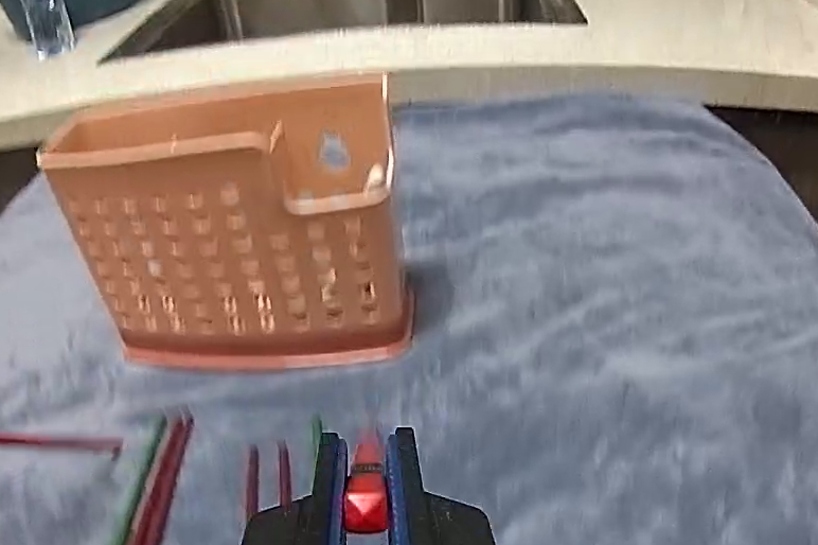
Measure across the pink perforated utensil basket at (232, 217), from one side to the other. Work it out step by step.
Physical size ≈ 16.1 cm
Edges: (208, 91), (240, 369)
Size in pixels = √((240 − 208)² + (369 − 91)²) = 280 px
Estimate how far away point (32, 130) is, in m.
0.65
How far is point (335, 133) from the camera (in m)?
0.35
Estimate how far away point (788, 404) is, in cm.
29.4
